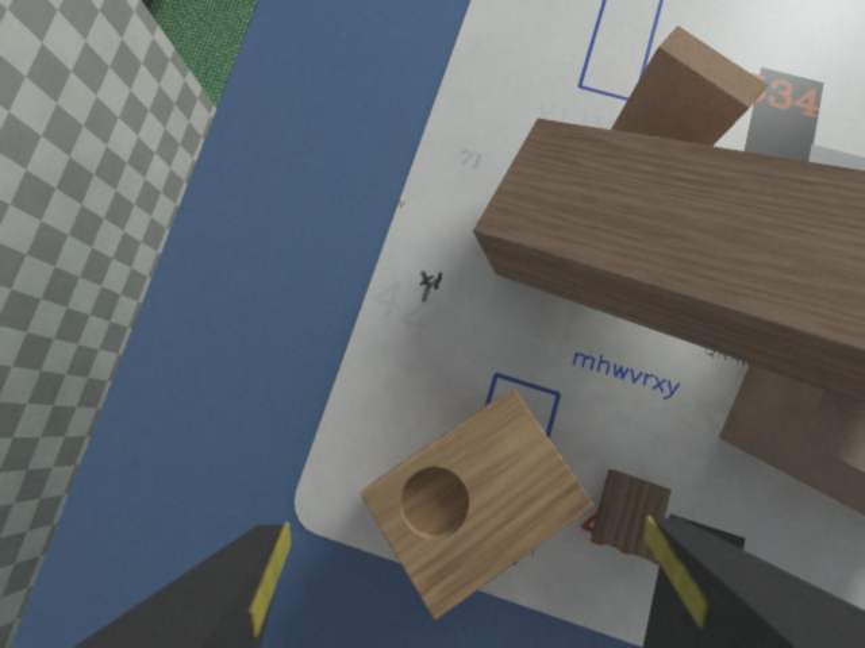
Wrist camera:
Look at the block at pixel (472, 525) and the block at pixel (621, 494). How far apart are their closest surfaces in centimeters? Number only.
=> 2.0
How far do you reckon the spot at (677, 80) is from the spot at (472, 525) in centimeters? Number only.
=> 20.8
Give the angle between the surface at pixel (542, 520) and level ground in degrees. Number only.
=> 0
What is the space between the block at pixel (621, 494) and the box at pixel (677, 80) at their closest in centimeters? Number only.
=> 15.6
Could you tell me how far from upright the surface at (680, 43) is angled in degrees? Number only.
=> 90
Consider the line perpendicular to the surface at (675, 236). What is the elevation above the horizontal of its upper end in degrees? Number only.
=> 67
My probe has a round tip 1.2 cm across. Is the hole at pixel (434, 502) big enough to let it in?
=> yes
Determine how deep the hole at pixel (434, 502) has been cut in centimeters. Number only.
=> 0.8
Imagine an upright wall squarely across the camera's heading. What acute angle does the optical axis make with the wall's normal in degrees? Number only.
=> 78
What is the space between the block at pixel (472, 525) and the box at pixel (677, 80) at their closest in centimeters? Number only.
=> 15.2
